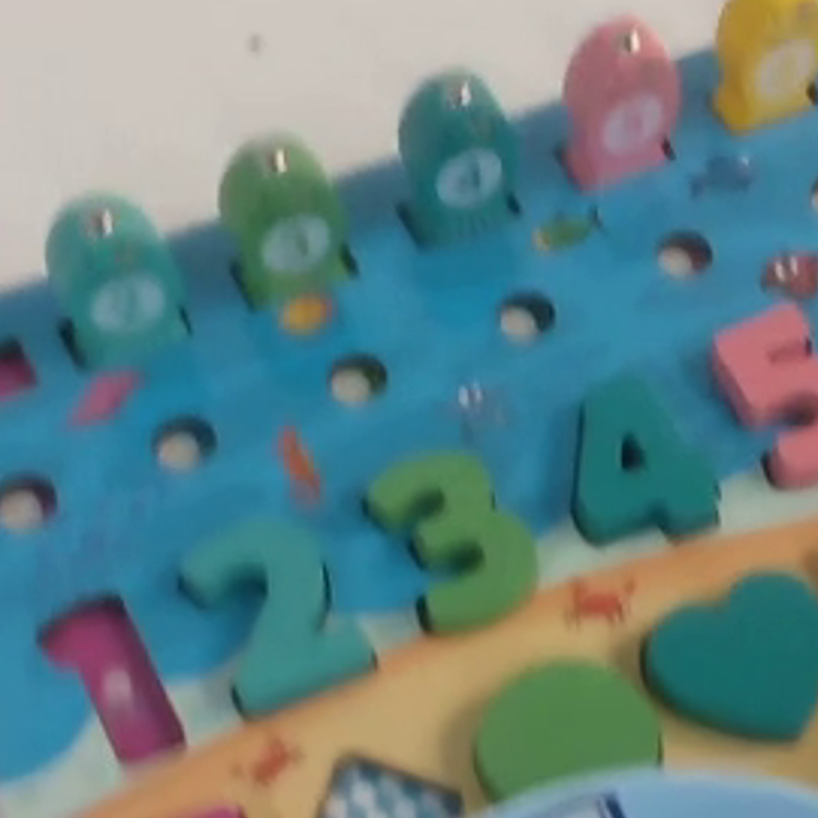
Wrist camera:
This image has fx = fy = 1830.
- Determine the physical width of the peg at (626, 86). Give it in cm.
- 2.5 centimeters
- How far from the camera would you say the board is? Give it in cm.
- 37.8 centimeters
- How far is the peg at (626, 86) from me, looking through this camera? Give it in cm.
- 39.1 centimeters
